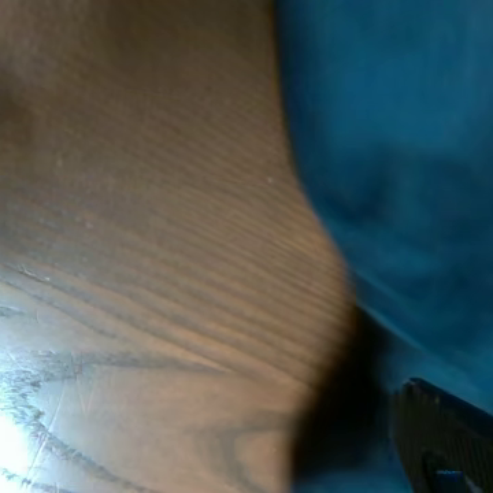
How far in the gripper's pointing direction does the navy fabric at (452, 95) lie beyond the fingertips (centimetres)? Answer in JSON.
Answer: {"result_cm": 18.2}
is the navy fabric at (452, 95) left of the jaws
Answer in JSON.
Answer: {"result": false}
